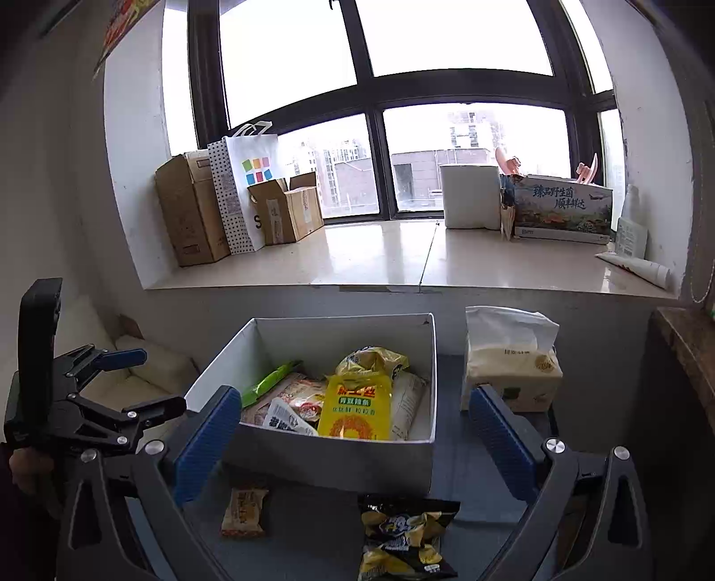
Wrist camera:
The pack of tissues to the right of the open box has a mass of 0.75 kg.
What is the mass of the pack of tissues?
The pack of tissues has a mass of 0.75 kg.

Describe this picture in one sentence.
A robot's gripper fingers reach over a grey surface with an open white box of packaged goods, below a window sill that holds several boxes and a bag.

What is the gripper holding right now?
Nothing

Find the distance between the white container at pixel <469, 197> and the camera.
64.3 cm

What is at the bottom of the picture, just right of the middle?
A black and yellow snack bag

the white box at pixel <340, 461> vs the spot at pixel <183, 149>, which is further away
the spot at pixel <183, 149>

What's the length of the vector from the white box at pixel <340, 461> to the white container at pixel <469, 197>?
68.5 cm

